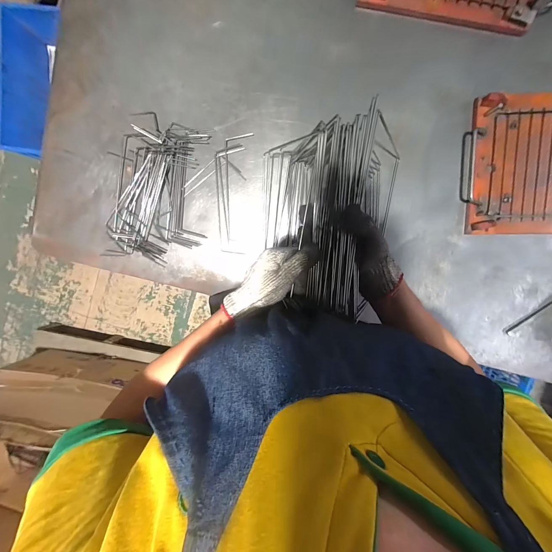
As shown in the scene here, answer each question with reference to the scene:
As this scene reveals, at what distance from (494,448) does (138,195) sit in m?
0.630

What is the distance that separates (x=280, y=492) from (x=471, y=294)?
1.812ft

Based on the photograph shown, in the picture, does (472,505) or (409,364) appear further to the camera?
(409,364)

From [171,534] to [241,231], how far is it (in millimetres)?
465

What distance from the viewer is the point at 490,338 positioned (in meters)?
0.543

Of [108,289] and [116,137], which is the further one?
[108,289]

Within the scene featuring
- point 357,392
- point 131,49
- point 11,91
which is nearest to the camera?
point 357,392

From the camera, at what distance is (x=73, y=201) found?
56.5cm

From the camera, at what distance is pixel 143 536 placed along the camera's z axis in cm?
14.7

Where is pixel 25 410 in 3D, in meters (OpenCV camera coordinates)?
(-0.915, 0.488, 0.964)

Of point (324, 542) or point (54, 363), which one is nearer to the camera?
point (324, 542)

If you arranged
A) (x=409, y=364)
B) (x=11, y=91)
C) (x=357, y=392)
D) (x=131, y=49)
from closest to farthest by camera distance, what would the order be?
(x=357, y=392), (x=409, y=364), (x=131, y=49), (x=11, y=91)

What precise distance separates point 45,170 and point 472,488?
2.661 ft

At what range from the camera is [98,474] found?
201mm

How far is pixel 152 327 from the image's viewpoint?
1333mm

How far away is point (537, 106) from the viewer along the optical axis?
476 millimetres

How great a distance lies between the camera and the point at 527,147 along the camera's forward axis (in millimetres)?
490

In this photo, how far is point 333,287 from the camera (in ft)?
1.177

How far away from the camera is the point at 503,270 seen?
0.520 m

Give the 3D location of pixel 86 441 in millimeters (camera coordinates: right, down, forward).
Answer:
(-160, 140, 224)

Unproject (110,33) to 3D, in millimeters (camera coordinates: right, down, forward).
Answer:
(-328, -479, 524)

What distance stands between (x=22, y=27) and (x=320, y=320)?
172.3cm

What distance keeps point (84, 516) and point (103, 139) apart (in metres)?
0.616
